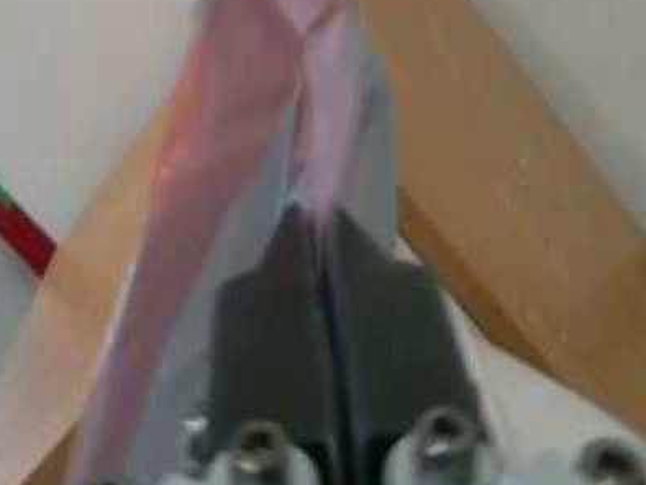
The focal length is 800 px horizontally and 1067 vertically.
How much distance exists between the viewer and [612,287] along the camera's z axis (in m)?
0.535

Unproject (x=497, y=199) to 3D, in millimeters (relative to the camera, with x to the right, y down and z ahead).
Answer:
(92, -18, 438)

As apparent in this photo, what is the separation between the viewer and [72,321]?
20.99 inches

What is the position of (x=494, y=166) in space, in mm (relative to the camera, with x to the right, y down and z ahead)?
(96, -33, 462)

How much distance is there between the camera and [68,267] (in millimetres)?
658

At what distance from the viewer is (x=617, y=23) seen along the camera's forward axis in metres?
0.705

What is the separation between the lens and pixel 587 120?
74.3 cm

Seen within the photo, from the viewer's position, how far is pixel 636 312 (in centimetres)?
55.9

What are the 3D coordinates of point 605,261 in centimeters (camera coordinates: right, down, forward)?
(19.0, 0.9, 56.0)

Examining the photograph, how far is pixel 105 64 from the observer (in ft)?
2.365

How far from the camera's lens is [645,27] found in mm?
707

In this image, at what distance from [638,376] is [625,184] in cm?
32.0

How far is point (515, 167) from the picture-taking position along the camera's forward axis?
497 millimetres
